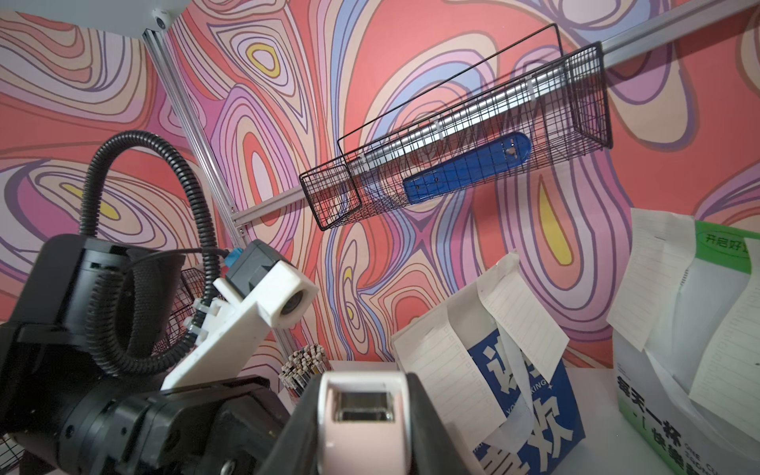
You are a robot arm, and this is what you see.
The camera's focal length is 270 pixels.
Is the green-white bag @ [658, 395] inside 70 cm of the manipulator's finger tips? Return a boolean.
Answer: true
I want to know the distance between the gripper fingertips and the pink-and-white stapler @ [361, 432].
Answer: approx 1.5 cm
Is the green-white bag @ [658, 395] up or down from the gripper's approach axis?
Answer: down
